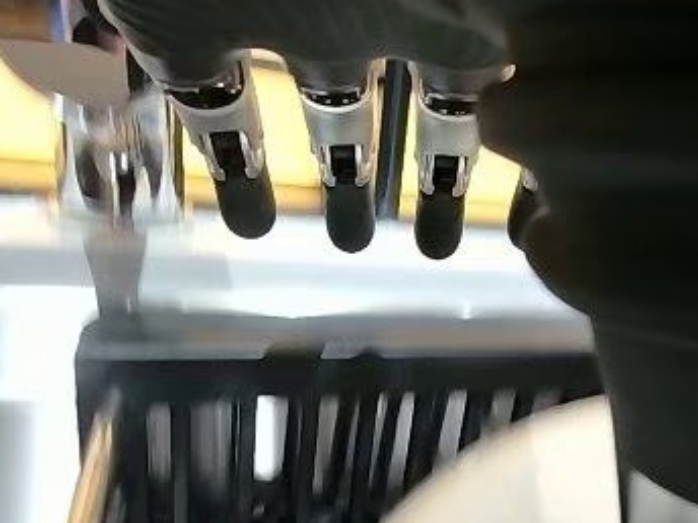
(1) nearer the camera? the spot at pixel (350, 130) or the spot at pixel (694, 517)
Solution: the spot at pixel (694, 517)
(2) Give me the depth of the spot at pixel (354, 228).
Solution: ~19.5 cm
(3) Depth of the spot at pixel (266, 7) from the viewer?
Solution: ~8.4 cm
